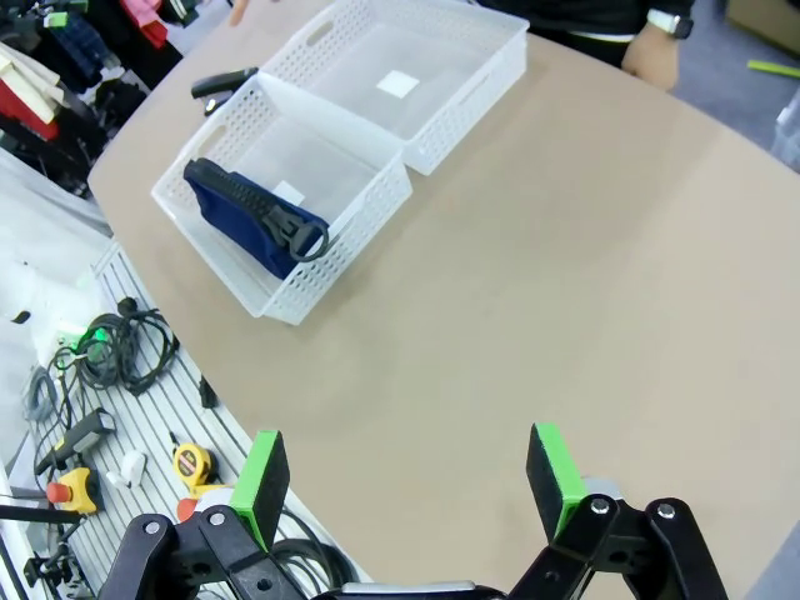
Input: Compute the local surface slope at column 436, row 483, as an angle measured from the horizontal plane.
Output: 0 degrees
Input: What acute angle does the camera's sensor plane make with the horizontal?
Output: 27 degrees
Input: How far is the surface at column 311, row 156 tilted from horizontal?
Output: 0 degrees
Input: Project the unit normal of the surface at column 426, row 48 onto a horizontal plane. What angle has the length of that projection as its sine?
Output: 2 degrees
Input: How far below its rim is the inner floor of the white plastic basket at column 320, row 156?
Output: 7.3 cm
